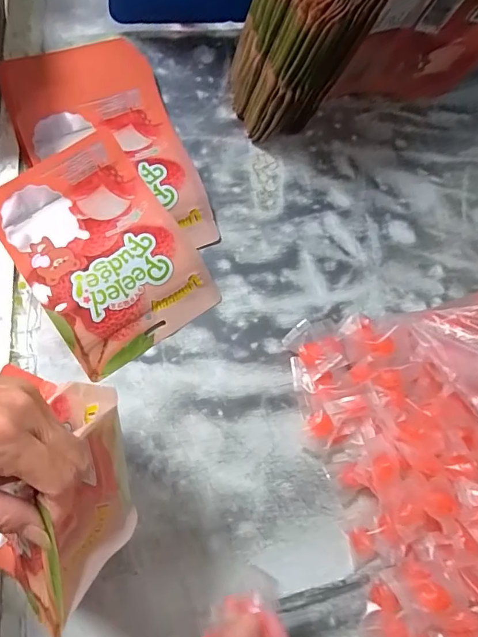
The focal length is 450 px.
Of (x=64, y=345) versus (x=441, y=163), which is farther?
(x=441, y=163)

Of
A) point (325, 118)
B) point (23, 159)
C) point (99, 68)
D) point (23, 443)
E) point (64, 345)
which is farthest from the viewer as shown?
point (325, 118)

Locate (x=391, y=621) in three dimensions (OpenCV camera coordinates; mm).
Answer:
(113, 245, 381)

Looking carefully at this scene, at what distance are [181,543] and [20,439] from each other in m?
0.233

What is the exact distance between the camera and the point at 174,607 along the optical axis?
1.159 ft

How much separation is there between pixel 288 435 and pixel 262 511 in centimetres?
7.2

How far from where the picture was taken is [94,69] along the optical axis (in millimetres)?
511

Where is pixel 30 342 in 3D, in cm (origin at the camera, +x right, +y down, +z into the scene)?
(-20.2, 2.4, 39.1)

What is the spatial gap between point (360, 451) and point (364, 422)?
27 mm

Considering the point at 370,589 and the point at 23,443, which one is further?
the point at 370,589

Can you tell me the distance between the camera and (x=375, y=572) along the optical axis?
40.5 cm

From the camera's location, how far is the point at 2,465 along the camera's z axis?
0.622ft

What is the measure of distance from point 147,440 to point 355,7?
406mm

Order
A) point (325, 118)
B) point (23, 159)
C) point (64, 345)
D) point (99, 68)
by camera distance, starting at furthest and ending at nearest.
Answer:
point (325, 118) → point (99, 68) → point (23, 159) → point (64, 345)

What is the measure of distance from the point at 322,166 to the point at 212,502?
0.385 m

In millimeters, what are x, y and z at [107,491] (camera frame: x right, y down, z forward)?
(-88, 113, 271)

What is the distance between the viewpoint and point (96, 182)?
0.446 m

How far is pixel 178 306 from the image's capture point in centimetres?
43.9

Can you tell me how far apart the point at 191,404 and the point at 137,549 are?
5.33 inches

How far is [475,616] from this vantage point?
1.237 ft

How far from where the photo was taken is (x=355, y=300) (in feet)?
1.634

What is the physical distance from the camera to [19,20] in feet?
1.702

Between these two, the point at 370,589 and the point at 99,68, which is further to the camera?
the point at 99,68
